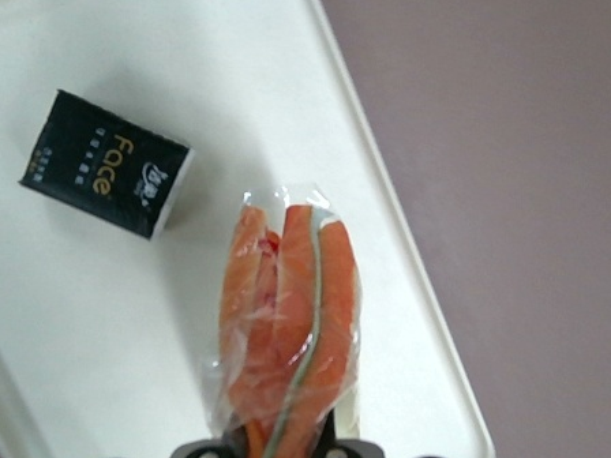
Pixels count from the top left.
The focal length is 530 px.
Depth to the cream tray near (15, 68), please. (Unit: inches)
11.6 in

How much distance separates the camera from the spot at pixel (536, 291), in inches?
12.8 in

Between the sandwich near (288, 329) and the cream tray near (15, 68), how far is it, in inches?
9.8 in

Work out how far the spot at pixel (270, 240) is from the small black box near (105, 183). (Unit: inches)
5.6 in

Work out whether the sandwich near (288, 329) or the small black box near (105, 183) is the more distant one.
the small black box

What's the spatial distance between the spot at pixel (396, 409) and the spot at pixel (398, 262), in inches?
3.7 in

